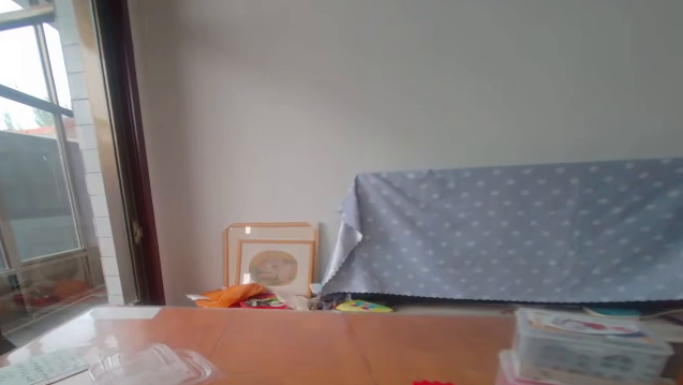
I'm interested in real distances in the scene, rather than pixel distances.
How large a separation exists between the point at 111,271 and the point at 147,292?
0.297m

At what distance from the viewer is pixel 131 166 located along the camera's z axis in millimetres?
1419

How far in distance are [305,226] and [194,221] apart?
1.958 feet

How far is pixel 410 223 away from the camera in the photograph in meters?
1.586

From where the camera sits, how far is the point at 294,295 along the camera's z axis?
5.056 feet

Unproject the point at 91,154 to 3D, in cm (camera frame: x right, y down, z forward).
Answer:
(-113.4, -27.1, 145.7)

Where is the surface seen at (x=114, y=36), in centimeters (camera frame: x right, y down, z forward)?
(-87.6, -80.1, 138.4)

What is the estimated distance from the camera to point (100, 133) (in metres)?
1.404

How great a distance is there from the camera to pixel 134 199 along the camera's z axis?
4.689ft

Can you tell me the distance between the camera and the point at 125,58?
1423 millimetres

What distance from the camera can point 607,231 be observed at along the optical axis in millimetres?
1673

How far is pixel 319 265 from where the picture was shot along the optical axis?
1.723 metres

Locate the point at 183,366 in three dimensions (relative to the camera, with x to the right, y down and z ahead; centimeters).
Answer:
(-22.8, 34.8, 42.4)

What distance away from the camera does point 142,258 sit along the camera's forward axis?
55.54 inches
